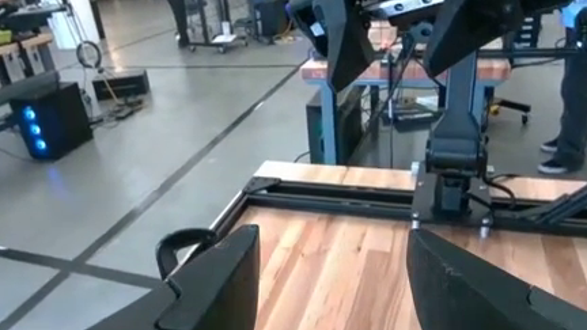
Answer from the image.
- At what distance from the camera does pixel x=95, y=232 appear in meters? Digits only.
= 2.41
- How far back from the lens is pixel x=449, y=30 in meters? Digits only.
= 0.24
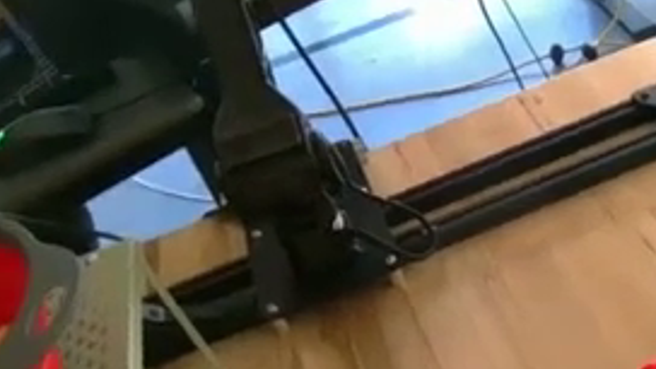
- At what distance from the camera does pixel x=288, y=54 appear in meters? Digits only.
= 3.08
- How far back from the lens is pixel x=403, y=104 in meters? Digits only.
= 2.54
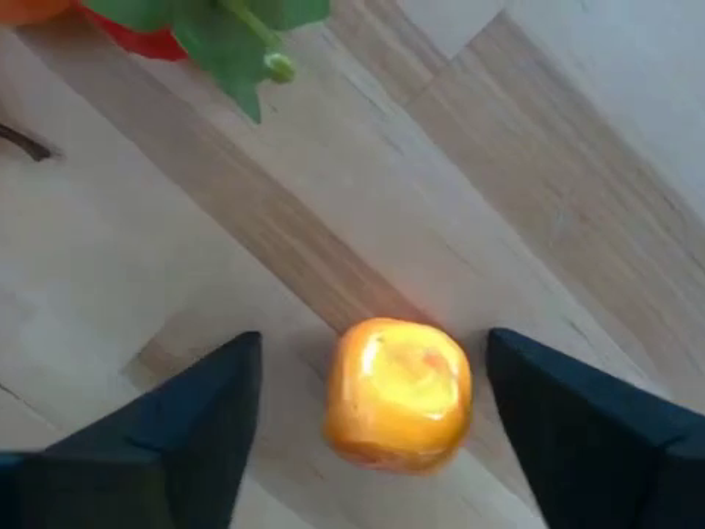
- At what distance from the camera does pixel x=573, y=448 appear in meters? Digits only.
= 0.08
- How far back from the lens is pixel x=676, y=387 in meters? Digits only.
= 0.11
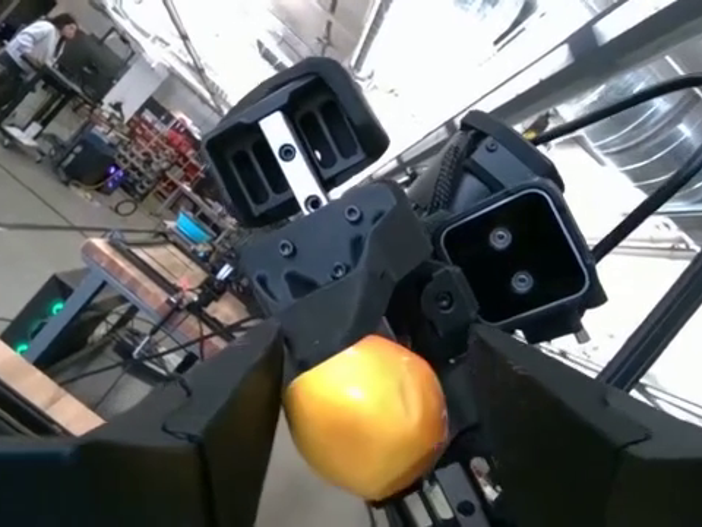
- At what distance from the camera does pixel x=416, y=297 appear in meters? Digits only.
= 0.18
- How far back from the lens is pixel x=667, y=111 in meters? Digits only.
= 2.09
